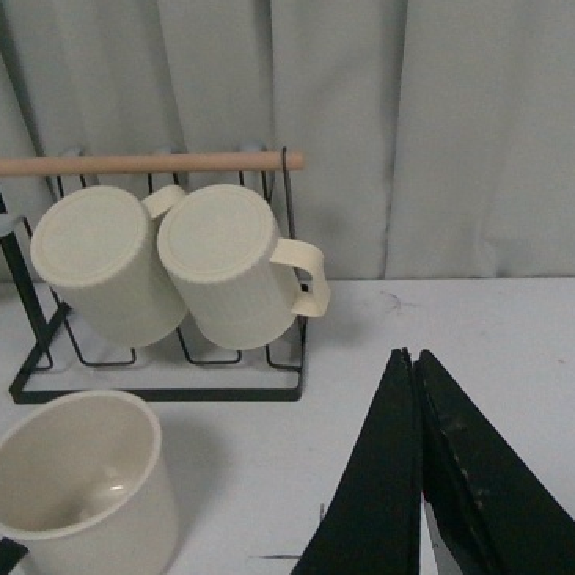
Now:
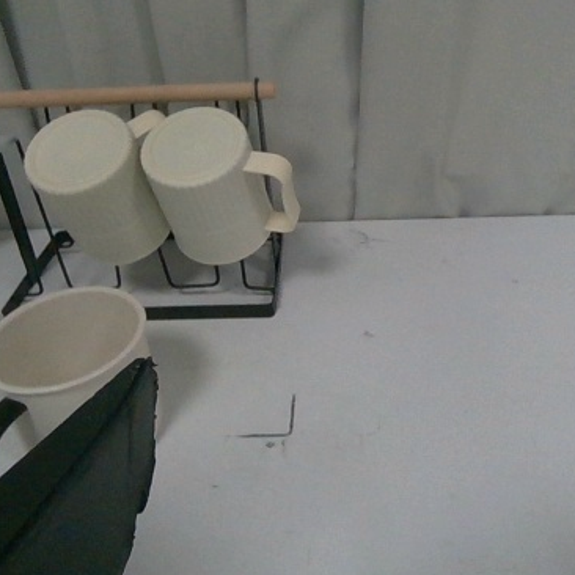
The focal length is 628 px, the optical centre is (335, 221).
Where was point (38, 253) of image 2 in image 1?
[48, 318]
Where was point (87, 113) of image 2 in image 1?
[99, 191]
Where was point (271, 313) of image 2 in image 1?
[296, 397]
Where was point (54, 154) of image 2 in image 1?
[64, 237]
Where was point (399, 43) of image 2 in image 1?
[441, 104]
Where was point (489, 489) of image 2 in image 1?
out of view
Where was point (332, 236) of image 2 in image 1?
[361, 299]
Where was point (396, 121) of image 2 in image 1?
[434, 183]
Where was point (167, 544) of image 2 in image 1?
out of view
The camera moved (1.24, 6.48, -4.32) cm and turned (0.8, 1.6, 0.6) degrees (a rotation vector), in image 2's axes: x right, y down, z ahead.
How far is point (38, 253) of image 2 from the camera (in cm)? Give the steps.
Same point in image 1: (48, 318)
Lens distortion: small
With the camera's turn undone = (48, 318) rotated by (-0.8, -1.6, -0.6) degrees = (27, 331)
Parallax in y = 331 - 253 = 78 px
Pixels from centre = 331 - 221 = 110 px
Depth = (focal length · move down - pixels from centre · move ahead) / parallax = (628 · 6.48 - 110 · (-4.32)) / 78 = (4069.44 - (-475.2)) / 78 = 4544.64 / 78 = 58.3 cm
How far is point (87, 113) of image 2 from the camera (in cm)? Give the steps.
Same point in image 1: (99, 191)
Lens distortion: small
With the camera's turn undone = (99, 191) rotated by (-0.8, -1.6, -0.6) degrees = (79, 202)
Parallax in y = 202 - 113 = 89 px
Pixels from centre = 202 - 221 = -19 px
Depth = (focal length · move down - pixels from centre · move ahead) / parallax = (628 · 6.48 - (-19) · (-4.32)) / 89 = (4069.44 - 82.08) / 89 = 3987.36 / 89 = 44.8 cm
